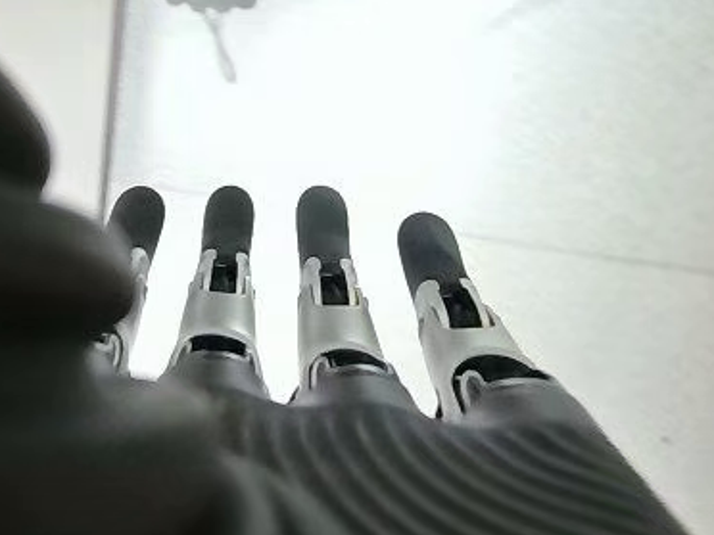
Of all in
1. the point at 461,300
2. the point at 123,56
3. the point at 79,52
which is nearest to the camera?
the point at 461,300

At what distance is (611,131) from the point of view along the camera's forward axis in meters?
0.563

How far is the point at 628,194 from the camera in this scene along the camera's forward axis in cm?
58.7

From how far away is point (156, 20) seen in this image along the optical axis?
1.507 ft

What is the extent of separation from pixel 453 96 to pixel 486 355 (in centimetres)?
47.2

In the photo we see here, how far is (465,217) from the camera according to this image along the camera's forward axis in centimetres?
57.3

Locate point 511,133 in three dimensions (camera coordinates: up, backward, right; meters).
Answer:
(0.123, -0.551, 0.136)

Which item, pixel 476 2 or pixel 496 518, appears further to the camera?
pixel 476 2

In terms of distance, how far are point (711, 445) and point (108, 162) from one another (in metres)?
0.661

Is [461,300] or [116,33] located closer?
[461,300]

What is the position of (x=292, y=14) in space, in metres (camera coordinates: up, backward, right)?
(0.223, -0.482, -0.053)

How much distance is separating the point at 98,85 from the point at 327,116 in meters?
0.212

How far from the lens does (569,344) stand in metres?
0.636

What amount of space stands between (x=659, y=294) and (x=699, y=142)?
14.5 centimetres

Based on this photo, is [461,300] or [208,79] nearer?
[461,300]

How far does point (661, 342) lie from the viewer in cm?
64.6

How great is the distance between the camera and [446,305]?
107 millimetres

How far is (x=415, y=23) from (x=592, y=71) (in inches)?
6.23

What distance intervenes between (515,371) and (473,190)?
1.603 ft

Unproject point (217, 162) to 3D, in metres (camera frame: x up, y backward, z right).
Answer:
(0.098, -0.515, -0.127)

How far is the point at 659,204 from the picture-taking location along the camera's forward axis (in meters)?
0.594

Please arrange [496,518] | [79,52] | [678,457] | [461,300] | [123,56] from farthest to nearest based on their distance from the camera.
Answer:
[678,457]
[123,56]
[79,52]
[461,300]
[496,518]

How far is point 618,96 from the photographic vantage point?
1.812 feet
